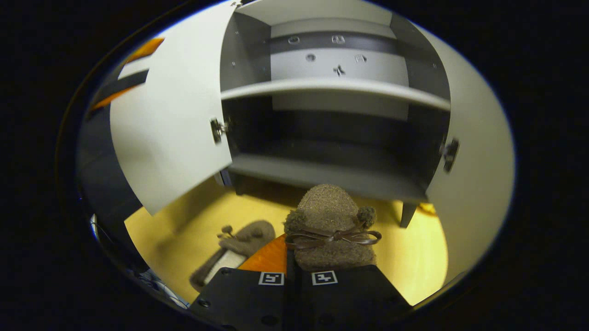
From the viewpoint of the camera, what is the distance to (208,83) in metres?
0.223

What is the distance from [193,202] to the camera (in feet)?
1.246

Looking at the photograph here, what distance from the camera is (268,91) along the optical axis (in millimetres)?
241

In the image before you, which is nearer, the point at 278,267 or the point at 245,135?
the point at 278,267

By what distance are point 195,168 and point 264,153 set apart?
19.9 centimetres

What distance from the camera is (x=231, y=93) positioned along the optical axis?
0.254 meters

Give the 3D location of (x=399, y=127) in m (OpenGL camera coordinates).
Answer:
(0.356, 0.163, -0.390)

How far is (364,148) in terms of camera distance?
1.400 ft

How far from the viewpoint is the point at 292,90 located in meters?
0.232

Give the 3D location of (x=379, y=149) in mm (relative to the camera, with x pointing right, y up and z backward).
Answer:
(270, 73, -416)

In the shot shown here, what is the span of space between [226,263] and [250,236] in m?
0.082

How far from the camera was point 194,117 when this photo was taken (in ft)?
0.741

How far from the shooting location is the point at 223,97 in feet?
0.873

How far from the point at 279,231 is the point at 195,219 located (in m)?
0.247

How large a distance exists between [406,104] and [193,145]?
24.44 inches

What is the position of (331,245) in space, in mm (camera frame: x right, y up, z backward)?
(25, -60, -88)

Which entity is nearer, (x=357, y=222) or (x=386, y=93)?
(x=357, y=222)

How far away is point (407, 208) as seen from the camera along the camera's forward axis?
243 millimetres

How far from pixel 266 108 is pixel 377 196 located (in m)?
0.473

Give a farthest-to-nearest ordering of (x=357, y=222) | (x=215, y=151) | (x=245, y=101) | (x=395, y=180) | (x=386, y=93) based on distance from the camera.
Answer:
(x=245, y=101), (x=215, y=151), (x=395, y=180), (x=386, y=93), (x=357, y=222)

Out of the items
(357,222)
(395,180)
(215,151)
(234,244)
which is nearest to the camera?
(357,222)

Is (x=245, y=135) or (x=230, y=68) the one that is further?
(x=245, y=135)

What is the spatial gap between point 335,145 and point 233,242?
409mm
